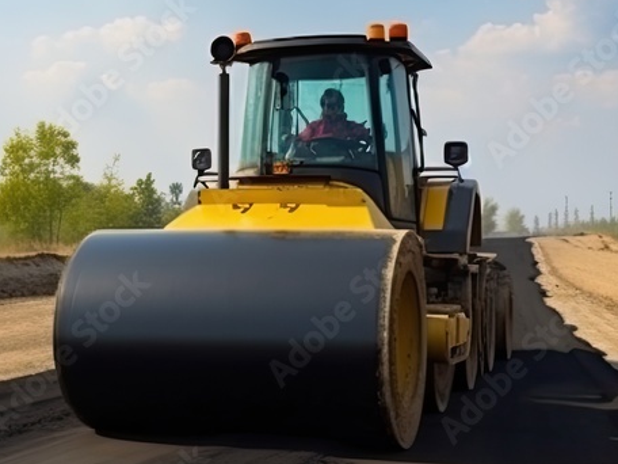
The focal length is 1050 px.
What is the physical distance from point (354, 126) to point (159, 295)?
9.97 feet

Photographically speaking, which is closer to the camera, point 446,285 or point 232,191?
point 232,191

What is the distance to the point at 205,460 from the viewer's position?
7.60 m

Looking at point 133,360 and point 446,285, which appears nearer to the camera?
point 133,360

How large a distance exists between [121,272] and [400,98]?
3.83 metres

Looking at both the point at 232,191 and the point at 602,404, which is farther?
the point at 602,404

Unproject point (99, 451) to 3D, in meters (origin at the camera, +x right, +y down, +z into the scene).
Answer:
(-1.60, 1.68, 7.87)

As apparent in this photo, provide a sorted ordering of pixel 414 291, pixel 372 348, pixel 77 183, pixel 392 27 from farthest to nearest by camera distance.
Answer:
pixel 77 183
pixel 392 27
pixel 414 291
pixel 372 348

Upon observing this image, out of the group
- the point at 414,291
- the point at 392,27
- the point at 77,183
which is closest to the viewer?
the point at 414,291

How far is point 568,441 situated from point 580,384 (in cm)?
365

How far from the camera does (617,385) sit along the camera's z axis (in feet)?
40.4

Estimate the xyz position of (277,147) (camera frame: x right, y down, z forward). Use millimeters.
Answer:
(-306, -794, 9972)

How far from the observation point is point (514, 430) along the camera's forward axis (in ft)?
30.8

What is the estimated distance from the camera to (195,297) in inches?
299

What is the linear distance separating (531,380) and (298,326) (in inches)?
248

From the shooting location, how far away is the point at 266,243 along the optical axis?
7846 millimetres

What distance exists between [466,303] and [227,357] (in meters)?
4.24

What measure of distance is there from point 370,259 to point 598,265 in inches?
1625

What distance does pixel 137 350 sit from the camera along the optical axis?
7.64 meters

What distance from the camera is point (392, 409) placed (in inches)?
296

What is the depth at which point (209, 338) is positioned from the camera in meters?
7.48

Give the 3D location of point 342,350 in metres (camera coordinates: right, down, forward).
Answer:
(0.23, 0.83, 7.33)

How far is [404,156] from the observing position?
34.2 ft
